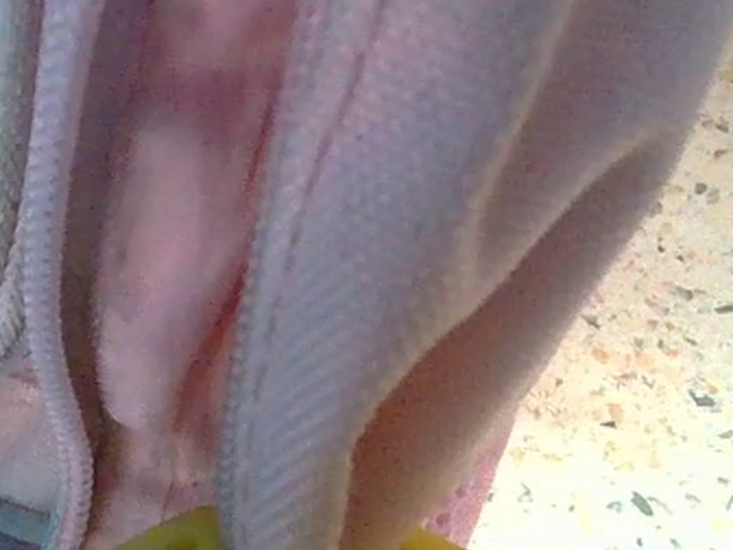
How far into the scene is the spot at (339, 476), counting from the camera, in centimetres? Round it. About 6 centimetres from the camera.
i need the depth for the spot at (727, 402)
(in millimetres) It's 155 millimetres away.
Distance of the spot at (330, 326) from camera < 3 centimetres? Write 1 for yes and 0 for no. 0
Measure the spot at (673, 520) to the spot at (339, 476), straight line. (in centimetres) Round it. 12 centimetres or so.
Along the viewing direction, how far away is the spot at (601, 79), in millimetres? Looks like 67 millimetres.
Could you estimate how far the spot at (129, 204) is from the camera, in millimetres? Its depth is about 84 millimetres.
